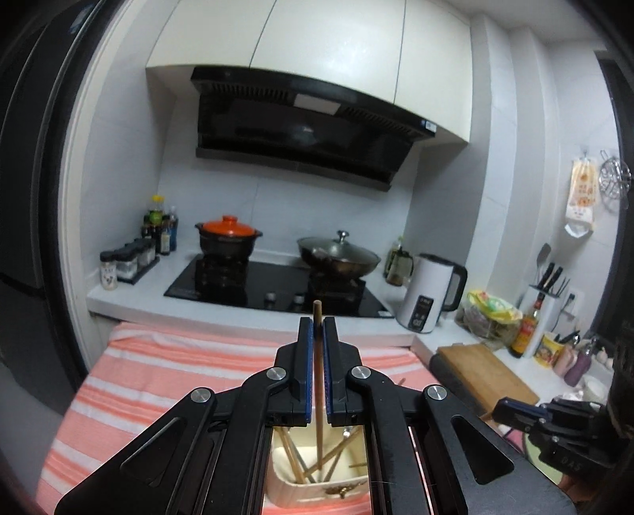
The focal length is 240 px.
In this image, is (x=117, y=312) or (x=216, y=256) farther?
(x=216, y=256)

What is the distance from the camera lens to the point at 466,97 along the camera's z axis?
0.711 metres

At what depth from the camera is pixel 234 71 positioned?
565 mm

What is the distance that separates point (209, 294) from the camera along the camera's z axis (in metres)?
0.695

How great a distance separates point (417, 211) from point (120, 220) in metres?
1.306

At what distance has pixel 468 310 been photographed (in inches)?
31.08

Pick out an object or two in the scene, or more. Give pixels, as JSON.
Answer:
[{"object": "wooden chopstick", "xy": [317, 400]}, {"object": "cream utensil holder", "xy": [317, 487]}]

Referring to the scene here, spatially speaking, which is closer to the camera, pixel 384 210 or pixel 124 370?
pixel 124 370

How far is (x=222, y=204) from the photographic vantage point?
1039 millimetres

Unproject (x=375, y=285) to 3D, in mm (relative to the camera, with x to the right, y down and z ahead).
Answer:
(278, 108, 1094)

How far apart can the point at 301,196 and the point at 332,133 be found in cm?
33.7

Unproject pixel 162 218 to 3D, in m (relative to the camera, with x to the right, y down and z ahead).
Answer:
(-0.651, -0.185, 0.891)

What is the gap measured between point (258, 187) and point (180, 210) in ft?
1.259

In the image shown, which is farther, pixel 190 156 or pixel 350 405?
pixel 190 156

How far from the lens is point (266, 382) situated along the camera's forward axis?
74mm

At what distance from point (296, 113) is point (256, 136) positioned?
17.9 cm

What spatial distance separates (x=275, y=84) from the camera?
2.008 feet

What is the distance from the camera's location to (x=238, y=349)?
0.550 meters
